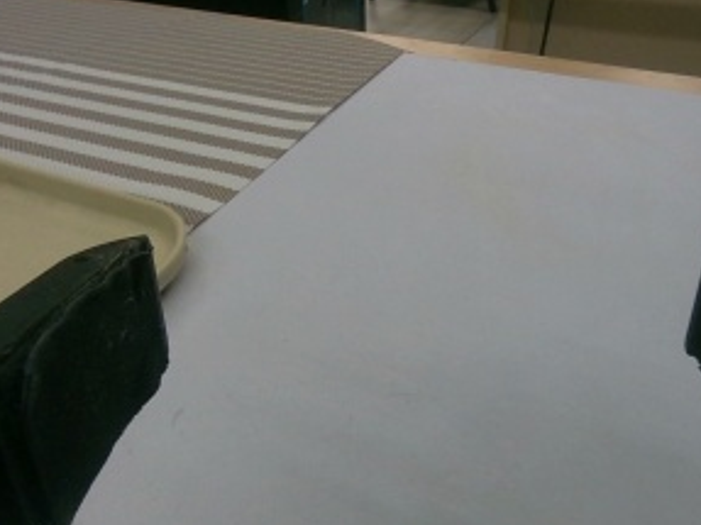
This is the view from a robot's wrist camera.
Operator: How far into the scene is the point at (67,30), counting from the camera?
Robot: 481 mm.
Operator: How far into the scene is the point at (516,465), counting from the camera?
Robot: 144 mm.
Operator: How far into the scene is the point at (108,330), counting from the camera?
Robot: 75 mm.
